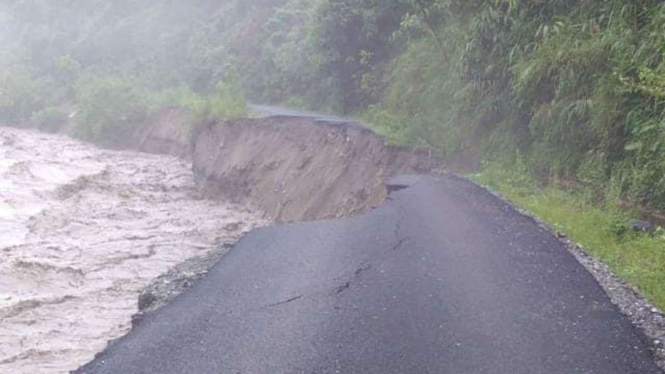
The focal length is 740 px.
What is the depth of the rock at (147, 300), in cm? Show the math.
Endpoints: (144, 291), (144, 310)
Actual span: about 20.6 cm
Span in pixels = 310 - 291 = 19 px
Distance from the camera = focal length * actual span / span in pixels = 740 * 20.6 / 19 = 802.3 cm
